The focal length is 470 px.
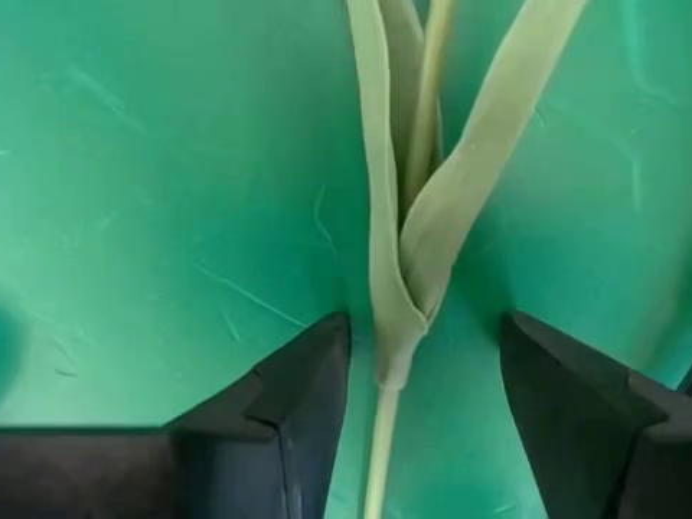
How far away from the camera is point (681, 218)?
0.097 metres

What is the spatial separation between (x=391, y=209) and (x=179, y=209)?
45 mm

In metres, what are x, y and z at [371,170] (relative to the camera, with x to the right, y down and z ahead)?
(0.005, -0.018, 0.095)

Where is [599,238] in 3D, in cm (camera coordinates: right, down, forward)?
(5.6, -0.5, 9.9)

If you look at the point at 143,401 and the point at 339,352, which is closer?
the point at 339,352

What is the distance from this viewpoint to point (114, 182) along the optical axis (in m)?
0.101

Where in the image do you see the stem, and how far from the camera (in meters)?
(385, 418), 0.111 meters

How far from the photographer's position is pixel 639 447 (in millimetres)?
56

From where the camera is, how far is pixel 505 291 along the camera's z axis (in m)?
0.103

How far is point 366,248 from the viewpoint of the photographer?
0.334 feet

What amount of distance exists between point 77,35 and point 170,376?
75 mm

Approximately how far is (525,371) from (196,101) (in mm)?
86

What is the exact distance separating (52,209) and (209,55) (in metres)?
0.048

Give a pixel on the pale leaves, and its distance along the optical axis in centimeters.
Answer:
[413, 216], 9.5 centimeters

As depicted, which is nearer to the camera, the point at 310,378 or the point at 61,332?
the point at 310,378

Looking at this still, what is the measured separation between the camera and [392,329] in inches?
4.07

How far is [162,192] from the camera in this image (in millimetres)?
101

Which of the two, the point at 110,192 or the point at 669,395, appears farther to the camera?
the point at 110,192

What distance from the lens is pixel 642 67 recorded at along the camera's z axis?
0.090m
